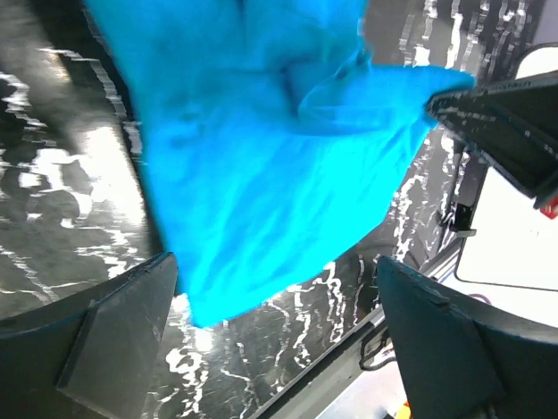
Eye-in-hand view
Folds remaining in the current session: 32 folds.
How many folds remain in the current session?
There are 32 folds remaining in the current session.
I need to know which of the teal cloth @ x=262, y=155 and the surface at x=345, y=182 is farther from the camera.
surface at x=345, y=182
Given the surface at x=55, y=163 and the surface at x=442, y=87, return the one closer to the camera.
surface at x=55, y=163
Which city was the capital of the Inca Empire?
Cusco
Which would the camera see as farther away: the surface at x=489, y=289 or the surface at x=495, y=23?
surface at x=489, y=289
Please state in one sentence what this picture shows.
The picture shows a bright blue piece of fabric on a dark, marble-patterned surface, with dark gripper fingers at the lower edge and another dark gripping device at the right.
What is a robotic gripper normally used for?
It is normally used for grasping, holding and moving objects.
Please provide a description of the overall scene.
A bright blue fabric item lies across a dark surface with white, marble-like veining. Two dark gripper fingers appear at the bottom corners, while another dark device reaches in from the right towards the fabric. Pale areas and some dark cables are visible along the right side.
